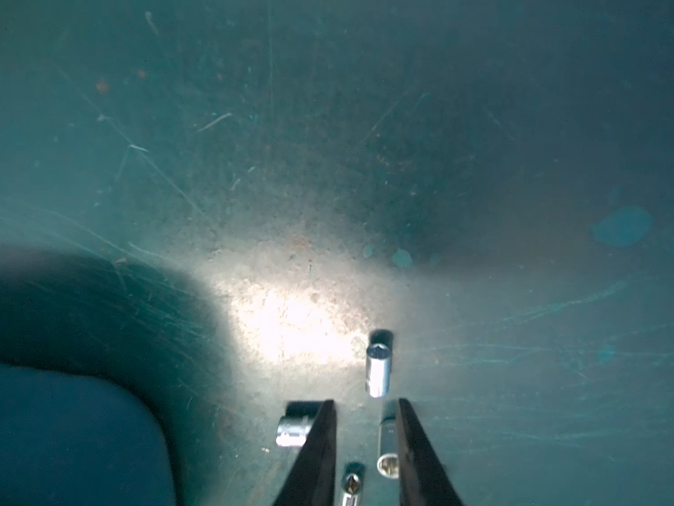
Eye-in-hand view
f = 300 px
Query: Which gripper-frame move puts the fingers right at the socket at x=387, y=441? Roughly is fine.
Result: right 1 centimetre / down 5 centimetres / forward 3 centimetres
